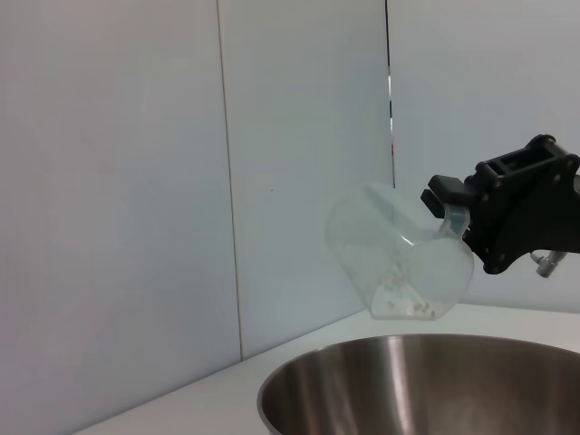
Q1. Depth check: is the spot at column 66, row 159 in front of the spot at column 514, row 57 from the camera's point of view? Return a boolean.
A1. true

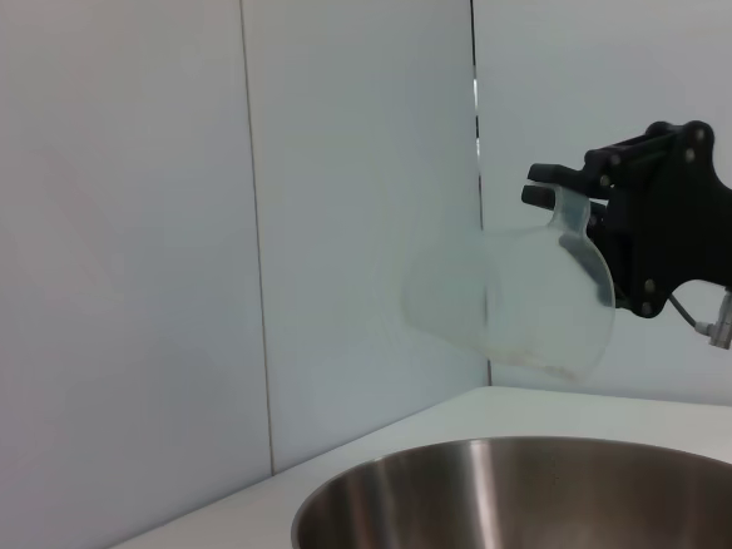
Q2. Depth check: is the spot at column 661, row 70 in front of the spot at column 115, row 57 from the camera's point of view? Return a boolean.
A2. false

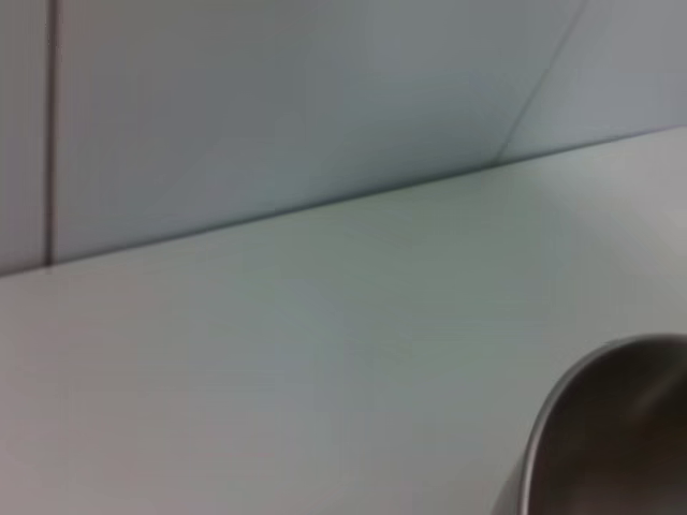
Q3. Depth check: is the spot at column 94, row 350 in front of the spot at column 541, row 374 from the camera's point of view? Return a boolean.
A3. true

